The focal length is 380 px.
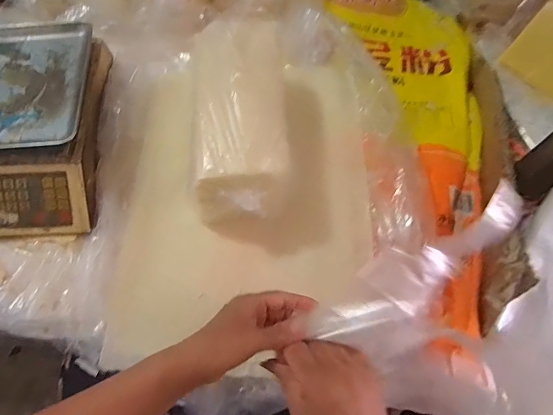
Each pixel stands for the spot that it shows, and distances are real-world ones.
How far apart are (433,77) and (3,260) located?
74.0 cm

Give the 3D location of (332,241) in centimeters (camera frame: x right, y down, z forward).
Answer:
(7.2, 4.4, 52.9)

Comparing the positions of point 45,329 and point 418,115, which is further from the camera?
point 418,115

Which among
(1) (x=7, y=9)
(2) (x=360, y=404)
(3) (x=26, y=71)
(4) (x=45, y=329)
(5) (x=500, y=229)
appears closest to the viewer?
(2) (x=360, y=404)

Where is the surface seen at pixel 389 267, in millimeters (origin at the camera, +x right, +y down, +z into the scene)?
(96, 51, 353)

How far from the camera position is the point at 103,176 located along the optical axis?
516 mm

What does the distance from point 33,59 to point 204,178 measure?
343 millimetres

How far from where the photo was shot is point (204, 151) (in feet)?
1.498

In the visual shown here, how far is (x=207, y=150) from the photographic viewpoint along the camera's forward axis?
1.498ft

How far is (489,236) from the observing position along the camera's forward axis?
1.142 ft

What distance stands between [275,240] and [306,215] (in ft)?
0.180

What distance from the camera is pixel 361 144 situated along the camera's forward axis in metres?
0.599

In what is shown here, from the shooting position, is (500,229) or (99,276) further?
(99,276)

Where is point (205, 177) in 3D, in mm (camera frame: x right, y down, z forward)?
(-89, -38, 451)

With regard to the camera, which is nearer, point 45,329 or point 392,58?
point 45,329

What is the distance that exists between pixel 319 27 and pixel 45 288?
59.4cm

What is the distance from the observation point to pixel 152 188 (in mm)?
547

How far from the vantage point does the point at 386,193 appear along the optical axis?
1.841 feet

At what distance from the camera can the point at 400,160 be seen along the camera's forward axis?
577mm

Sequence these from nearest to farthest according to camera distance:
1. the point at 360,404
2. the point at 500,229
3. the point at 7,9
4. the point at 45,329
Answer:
1. the point at 360,404
2. the point at 500,229
3. the point at 45,329
4. the point at 7,9

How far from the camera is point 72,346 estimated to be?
461mm

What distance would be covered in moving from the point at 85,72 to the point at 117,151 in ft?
0.400

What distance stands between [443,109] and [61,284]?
64.6 centimetres
